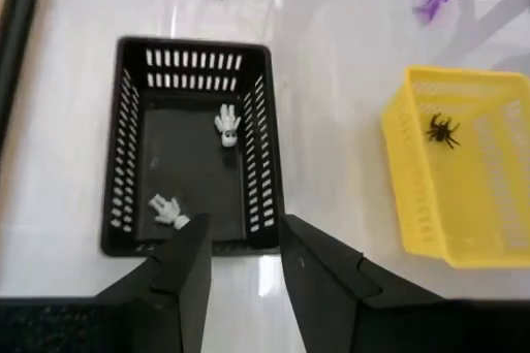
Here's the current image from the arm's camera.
To set a cup down as far from the yellow basket at (469, 187) as possible, which side of the image should it go on, right or left?
left
Bucketing x into two bins where bin 0 is the left half, which does the black spider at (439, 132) fall in, column 0 or column 1?
column 1
Relative to the gripper, which way, right or left in the camera view, is the black spider's sideways misalignment?
right
